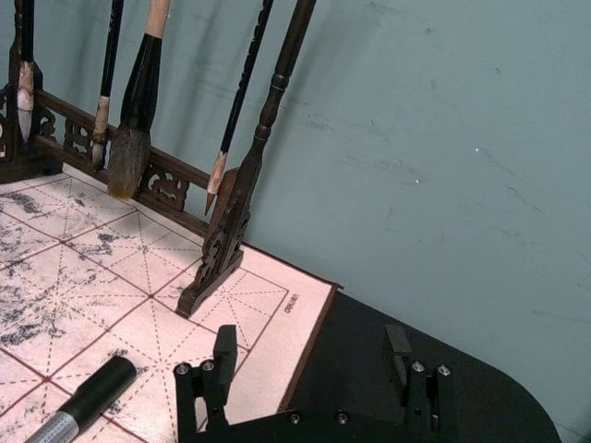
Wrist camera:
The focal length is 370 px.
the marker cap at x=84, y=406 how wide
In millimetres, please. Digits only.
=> 20
